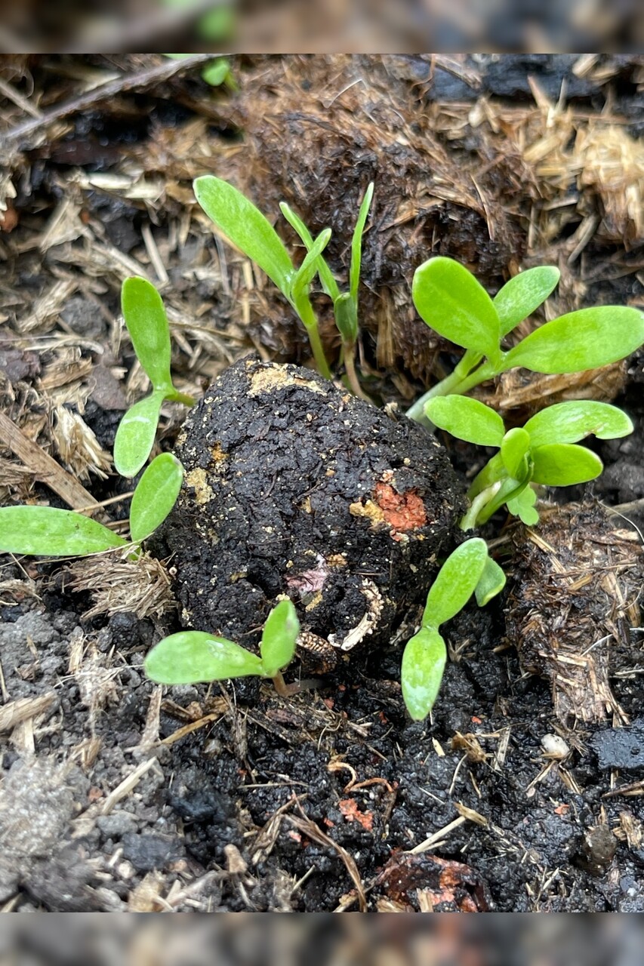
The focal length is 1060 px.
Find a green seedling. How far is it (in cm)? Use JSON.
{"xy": [331, 286], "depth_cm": 16.3}
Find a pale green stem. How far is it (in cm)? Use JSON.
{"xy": [313, 335], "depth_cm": 16.9}
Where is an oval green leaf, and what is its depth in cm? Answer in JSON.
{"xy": [245, 228], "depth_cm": 15.8}
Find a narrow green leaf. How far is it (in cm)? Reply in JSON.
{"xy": [358, 244], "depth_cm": 15.5}
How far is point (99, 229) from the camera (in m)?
0.19
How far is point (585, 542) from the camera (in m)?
0.16
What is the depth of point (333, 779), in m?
0.14
